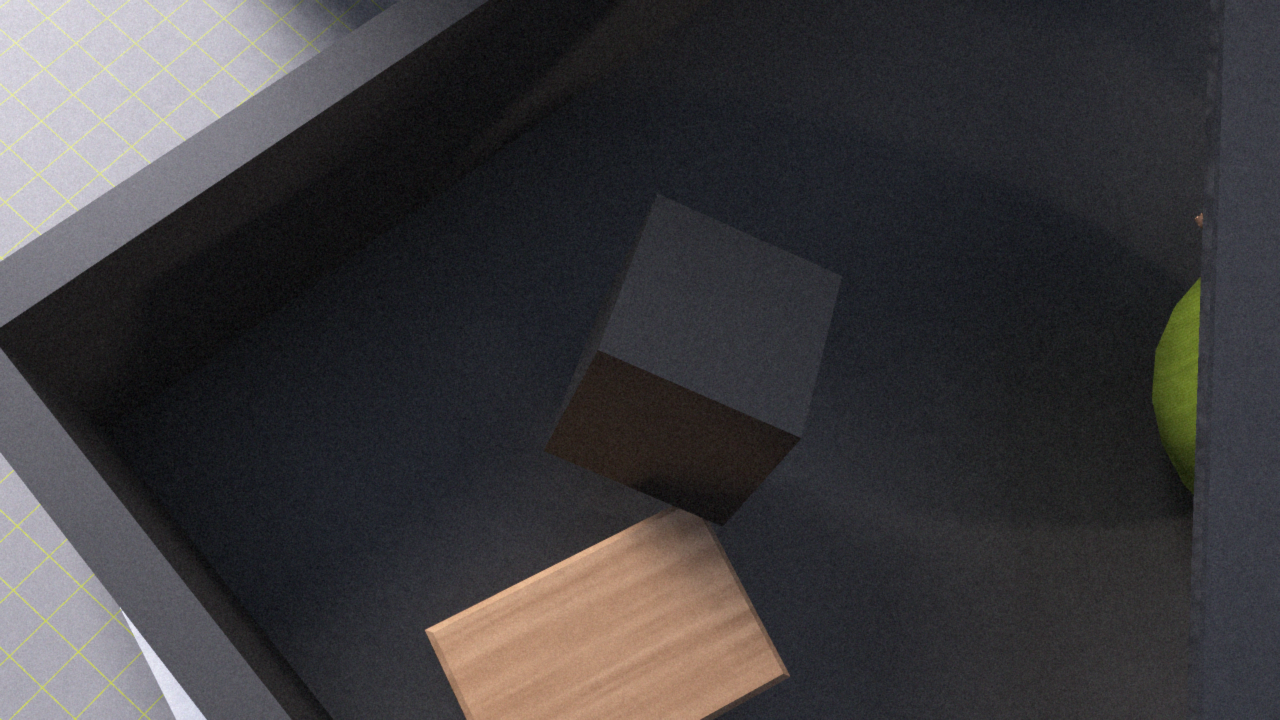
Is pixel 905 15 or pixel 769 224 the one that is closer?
pixel 769 224

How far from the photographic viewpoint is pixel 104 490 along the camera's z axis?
20.6 cm

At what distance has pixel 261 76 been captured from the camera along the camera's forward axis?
0.311 m

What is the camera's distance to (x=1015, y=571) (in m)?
0.297

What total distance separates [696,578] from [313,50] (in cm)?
16.5

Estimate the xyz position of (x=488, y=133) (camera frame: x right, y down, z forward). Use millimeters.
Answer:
(-35, -52, 295)

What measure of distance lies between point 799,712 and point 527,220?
130 millimetres

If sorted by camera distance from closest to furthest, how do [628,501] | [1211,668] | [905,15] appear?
[1211,668]
[628,501]
[905,15]

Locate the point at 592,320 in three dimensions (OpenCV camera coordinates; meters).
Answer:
(-0.011, -0.009, 0.301)

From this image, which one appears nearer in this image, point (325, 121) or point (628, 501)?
point (325, 121)

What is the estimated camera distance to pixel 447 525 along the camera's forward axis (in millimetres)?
283

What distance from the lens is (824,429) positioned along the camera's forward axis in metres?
0.301

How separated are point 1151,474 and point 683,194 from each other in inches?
5.21

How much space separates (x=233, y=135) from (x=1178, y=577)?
232 millimetres

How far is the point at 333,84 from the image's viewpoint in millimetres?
231

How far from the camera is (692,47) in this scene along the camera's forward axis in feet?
1.065

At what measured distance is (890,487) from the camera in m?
0.299
